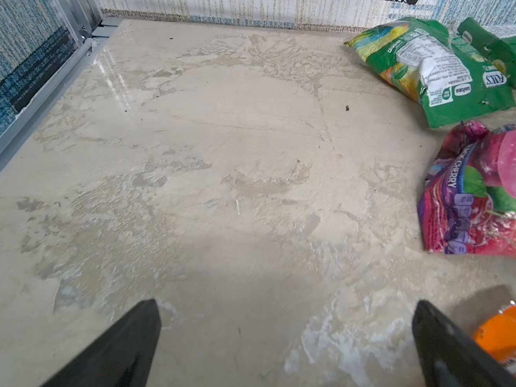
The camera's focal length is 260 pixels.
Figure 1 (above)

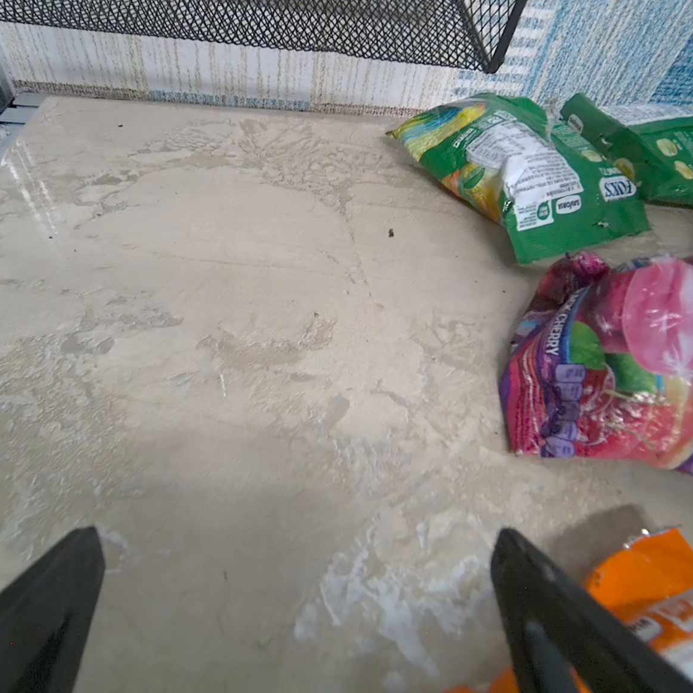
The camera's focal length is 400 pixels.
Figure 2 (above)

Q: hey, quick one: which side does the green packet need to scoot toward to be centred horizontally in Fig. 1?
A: left
